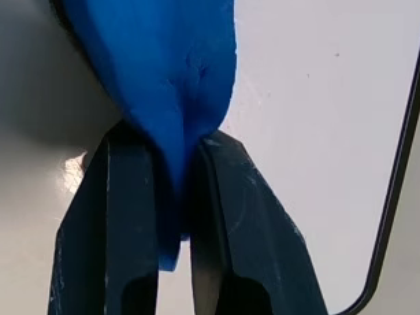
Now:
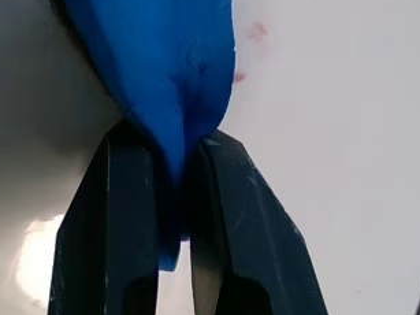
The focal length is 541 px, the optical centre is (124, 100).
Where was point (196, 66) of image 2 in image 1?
moved
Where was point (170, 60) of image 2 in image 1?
moved
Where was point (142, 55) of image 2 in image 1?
moved
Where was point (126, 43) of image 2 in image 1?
moved
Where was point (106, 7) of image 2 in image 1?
moved
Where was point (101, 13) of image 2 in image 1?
moved
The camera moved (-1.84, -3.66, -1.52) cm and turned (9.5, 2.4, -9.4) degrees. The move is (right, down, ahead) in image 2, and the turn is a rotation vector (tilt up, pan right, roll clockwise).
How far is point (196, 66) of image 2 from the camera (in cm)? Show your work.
In image 1: it moved, so can't triangulate
Depth ~ 11.1 cm
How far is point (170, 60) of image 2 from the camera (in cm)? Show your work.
In image 1: it moved, so can't triangulate
Depth ~ 10.8 cm
